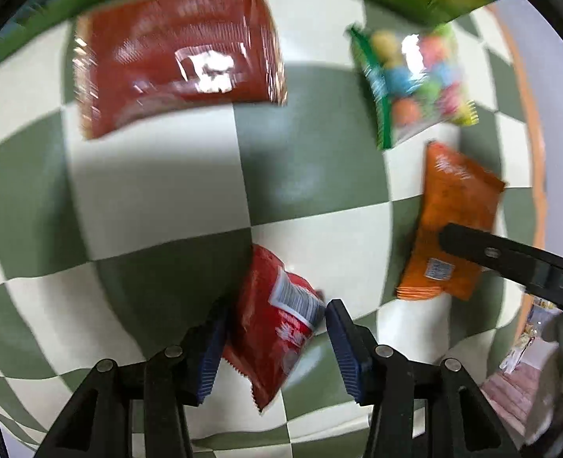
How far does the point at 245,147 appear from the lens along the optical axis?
0.350ft

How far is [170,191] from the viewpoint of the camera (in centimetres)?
10.1

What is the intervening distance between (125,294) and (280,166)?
0.341 feet

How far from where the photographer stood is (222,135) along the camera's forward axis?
10.3cm

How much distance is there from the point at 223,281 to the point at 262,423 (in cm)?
13.7

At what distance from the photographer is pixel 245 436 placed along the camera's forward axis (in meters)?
0.151

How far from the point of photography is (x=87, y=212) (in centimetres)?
9.0

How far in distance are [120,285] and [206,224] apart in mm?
58

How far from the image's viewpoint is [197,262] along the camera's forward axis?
111mm

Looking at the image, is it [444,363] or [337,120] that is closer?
[444,363]

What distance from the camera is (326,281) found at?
0.133 metres

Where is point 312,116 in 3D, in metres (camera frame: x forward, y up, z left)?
(0.111, 0.056, -0.015)

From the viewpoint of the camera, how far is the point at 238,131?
0.342 ft

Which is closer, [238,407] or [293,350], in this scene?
[293,350]

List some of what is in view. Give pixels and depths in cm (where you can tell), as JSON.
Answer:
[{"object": "dark red flat packet", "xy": [177, 57]}, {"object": "green-and-white checked cloth", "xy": [165, 183], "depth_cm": 10.0}, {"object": "small red snack packet", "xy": [275, 325], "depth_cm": 9.5}]

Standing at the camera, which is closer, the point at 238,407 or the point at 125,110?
the point at 125,110

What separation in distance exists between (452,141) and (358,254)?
112 mm

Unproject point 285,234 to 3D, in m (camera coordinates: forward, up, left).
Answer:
(0.121, -0.003, -0.002)
